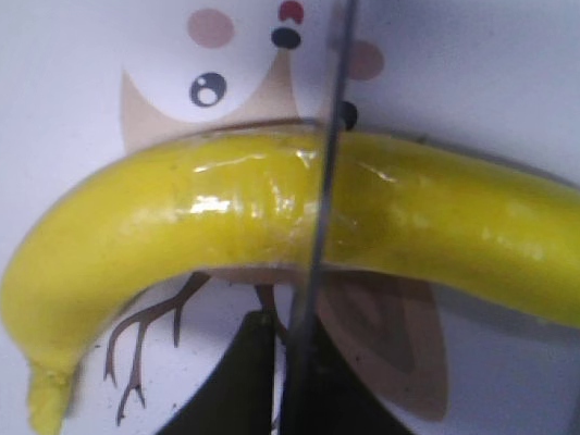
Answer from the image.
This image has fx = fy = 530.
How far are point x=493, y=393 and point x=542, y=50 from each other?
[A] 4 in [B] 8 in
=> [A]
What's the z-distance of point x=332, y=240 from the camera?
[A] 5 in [B] 11 in
=> [A]
What's the depth of point x=493, y=393 in this frame?
[A] 23 in [B] 12 in [C] 4 in [D] 7 in
=> [D]
Give me the depth of point x=542, y=50.
[A] 6 in [B] 57 in [C] 13 in [D] 27 in
=> [A]
